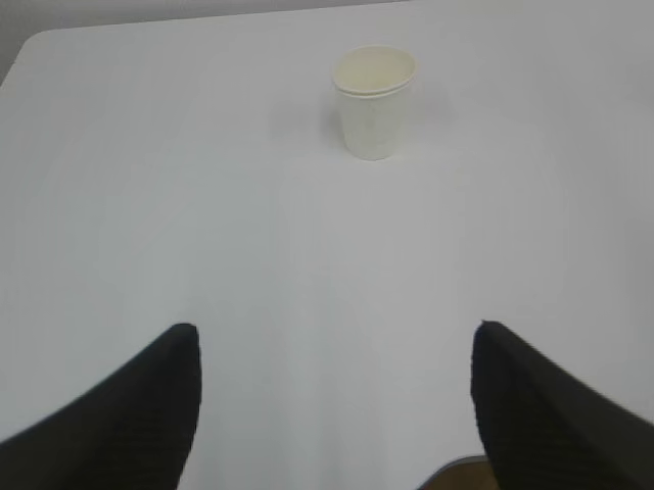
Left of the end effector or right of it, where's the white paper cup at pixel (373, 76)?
I'm going with right.
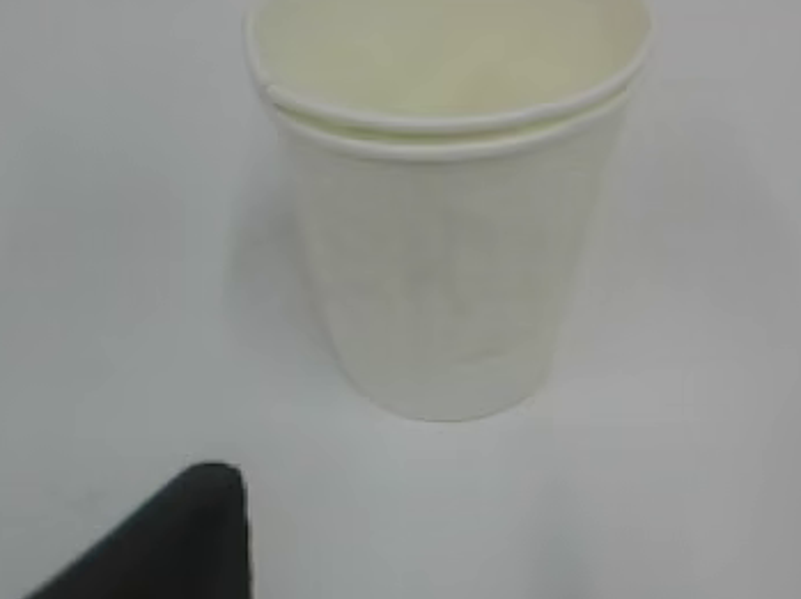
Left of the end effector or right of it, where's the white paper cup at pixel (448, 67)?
I'm going with left.
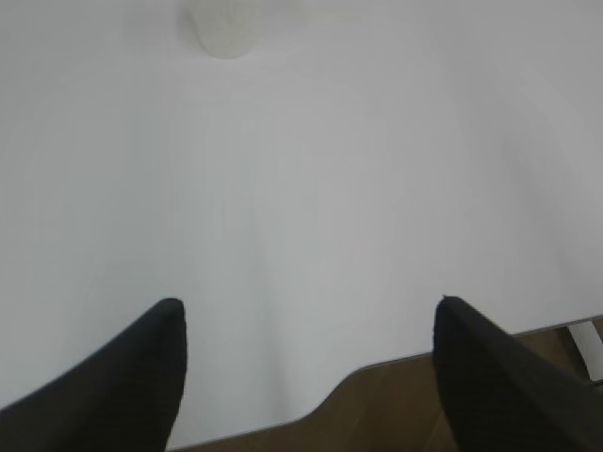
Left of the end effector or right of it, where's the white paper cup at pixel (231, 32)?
I'm going with left.
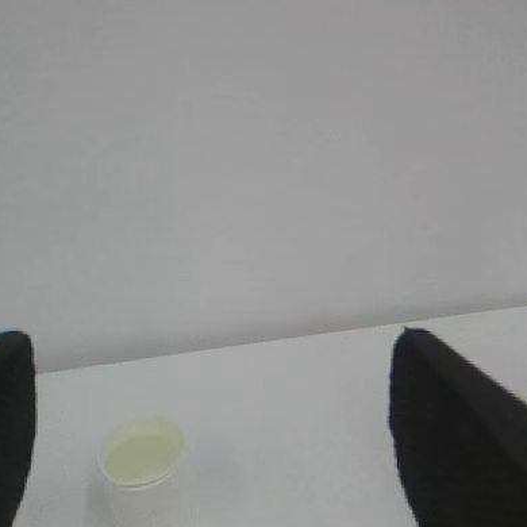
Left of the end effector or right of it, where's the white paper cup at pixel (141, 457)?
I'm going with left.
